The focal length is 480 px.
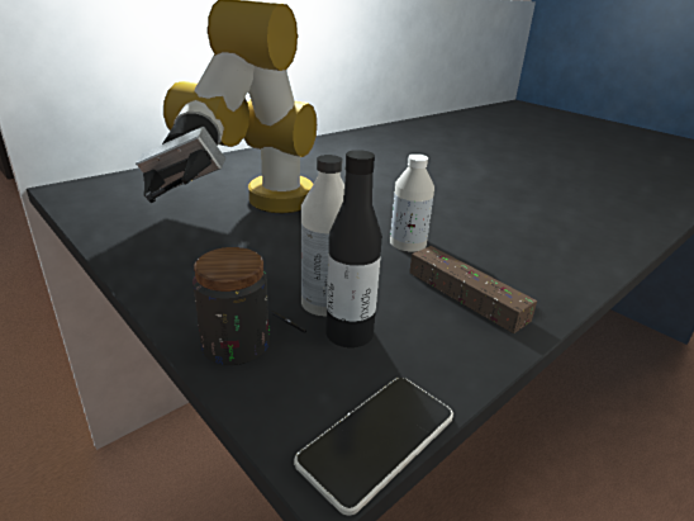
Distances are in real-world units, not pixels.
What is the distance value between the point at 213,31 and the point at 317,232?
37.5 centimetres

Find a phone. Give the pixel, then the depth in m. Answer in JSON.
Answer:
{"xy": [372, 444], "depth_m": 0.458}

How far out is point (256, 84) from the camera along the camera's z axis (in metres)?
0.778

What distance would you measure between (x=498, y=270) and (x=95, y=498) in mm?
1096

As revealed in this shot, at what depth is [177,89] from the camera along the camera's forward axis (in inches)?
31.43

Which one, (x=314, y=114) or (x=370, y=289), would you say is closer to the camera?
(x=370, y=289)

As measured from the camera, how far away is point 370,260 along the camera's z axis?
53.3 cm

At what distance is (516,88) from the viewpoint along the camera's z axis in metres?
1.973

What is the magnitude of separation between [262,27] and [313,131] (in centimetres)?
23.6

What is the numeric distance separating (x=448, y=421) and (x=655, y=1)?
1718 millimetres

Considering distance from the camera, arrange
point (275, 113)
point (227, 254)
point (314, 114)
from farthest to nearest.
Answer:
point (314, 114) > point (275, 113) > point (227, 254)

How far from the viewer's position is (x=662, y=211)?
39.80 inches

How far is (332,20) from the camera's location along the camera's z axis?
1.253 meters

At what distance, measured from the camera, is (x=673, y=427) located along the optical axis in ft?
4.740

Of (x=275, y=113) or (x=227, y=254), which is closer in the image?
(x=227, y=254)

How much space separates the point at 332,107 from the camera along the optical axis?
137.0 cm

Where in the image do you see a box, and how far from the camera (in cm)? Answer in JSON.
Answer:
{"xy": [474, 288], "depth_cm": 65.1}

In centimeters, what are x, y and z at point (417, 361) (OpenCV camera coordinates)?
(8.3, 11.9, 57.1)

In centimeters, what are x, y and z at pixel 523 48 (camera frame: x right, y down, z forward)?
(70.8, -84.8, 189.4)

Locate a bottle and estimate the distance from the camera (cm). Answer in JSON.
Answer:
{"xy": [353, 257], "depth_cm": 52.5}
